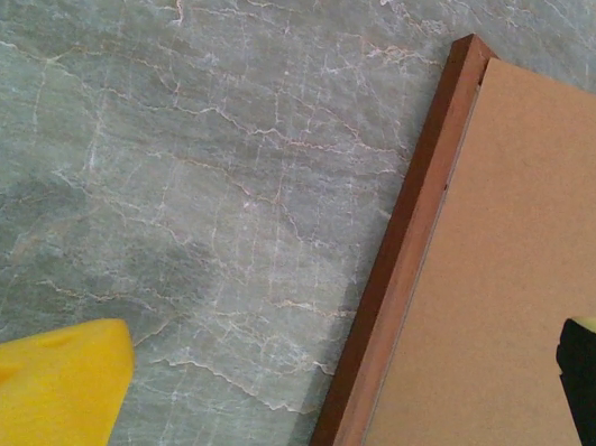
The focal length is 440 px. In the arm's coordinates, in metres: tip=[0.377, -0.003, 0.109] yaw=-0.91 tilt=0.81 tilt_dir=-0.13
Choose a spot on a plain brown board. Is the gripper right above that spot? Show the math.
Plain brown board: pixel (571, 213)
Going straight down, the gripper lands at: (197, 286)
Gap right in the image ≈ 0.168 m
Gap up in the image ≈ 0.025 m
Image right, in the arm's axes = (cos(yaw), sin(yaw)) = (cos(-0.91), sin(-0.91)) = (0.614, -0.790)
Image up, in the arm's axes = (-sin(yaw), cos(yaw)) = (0.790, 0.614)
Move = gap right * image right + gap up * image up = 0.168 * (0.614, -0.790) + 0.025 * (0.790, 0.614) = (0.123, -0.117) m
New position = tip + move = (0.377, -0.003) + (0.123, -0.117) = (0.500, -0.120) m
Distance to move = sqrt(0.123^2 + (-0.117)^2) = 0.170 m
Lined up (within 0.02 m)? 0.170 >= 0.02, so no
